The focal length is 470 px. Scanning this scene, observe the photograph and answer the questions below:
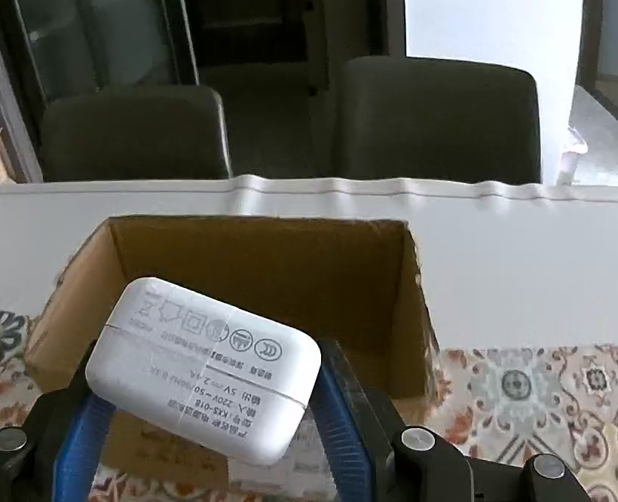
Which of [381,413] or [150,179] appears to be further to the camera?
[150,179]

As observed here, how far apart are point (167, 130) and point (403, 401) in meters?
0.614

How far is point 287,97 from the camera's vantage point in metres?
2.710

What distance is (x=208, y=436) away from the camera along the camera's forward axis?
0.078 m

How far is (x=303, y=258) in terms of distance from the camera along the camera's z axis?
0.339m

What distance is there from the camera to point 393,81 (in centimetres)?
76.6

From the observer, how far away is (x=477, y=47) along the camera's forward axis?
1291mm

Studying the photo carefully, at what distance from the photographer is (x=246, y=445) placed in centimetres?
7.8

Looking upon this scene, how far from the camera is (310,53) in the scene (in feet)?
5.210

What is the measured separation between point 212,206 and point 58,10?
133.3 cm

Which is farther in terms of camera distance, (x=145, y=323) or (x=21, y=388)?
(x=21, y=388)

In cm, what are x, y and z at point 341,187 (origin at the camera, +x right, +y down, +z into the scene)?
(4.6, -8.8, 64.5)

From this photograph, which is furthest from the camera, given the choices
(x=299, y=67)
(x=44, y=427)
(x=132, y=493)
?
(x=299, y=67)

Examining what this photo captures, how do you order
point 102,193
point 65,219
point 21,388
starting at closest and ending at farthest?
1. point 21,388
2. point 65,219
3. point 102,193

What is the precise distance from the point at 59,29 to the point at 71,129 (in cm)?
103.6

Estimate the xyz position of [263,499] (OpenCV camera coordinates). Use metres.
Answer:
(-0.026, 0.188, 0.316)

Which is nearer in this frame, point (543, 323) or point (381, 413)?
point (381, 413)

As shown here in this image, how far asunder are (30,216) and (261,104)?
2.165m

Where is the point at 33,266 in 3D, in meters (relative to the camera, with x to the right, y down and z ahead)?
(-0.359, 0.024, 0.535)

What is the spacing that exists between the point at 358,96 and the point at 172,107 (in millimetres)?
321

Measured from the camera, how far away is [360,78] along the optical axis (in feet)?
2.537

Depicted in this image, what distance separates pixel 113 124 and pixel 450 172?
58.9 cm

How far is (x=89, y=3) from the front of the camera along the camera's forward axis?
1339 millimetres
